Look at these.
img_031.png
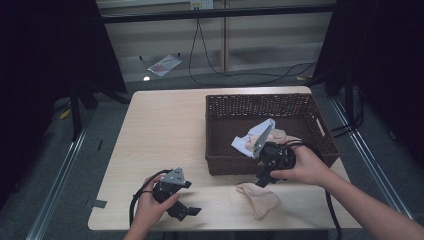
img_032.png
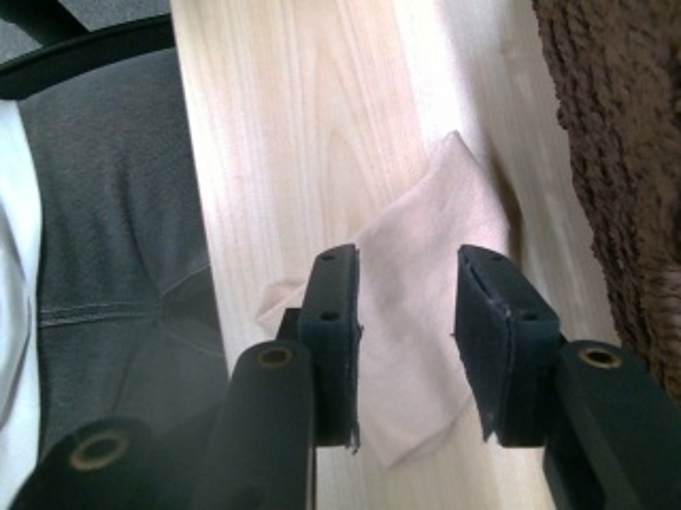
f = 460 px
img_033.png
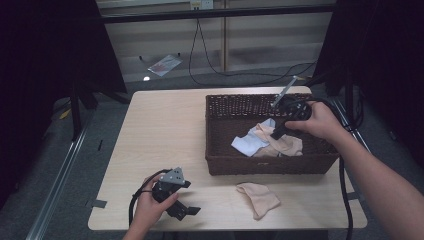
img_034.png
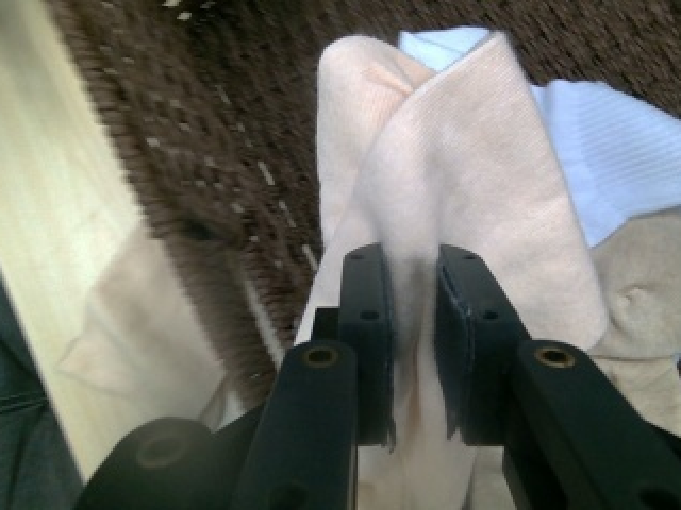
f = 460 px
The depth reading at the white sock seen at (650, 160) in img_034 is 19.4 cm.
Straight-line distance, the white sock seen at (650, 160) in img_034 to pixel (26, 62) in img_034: 35.9 cm.
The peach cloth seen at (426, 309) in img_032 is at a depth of 18.2 cm.
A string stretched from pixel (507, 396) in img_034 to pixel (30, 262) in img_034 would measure 30.3 cm.
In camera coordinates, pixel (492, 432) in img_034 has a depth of 7.6 cm.
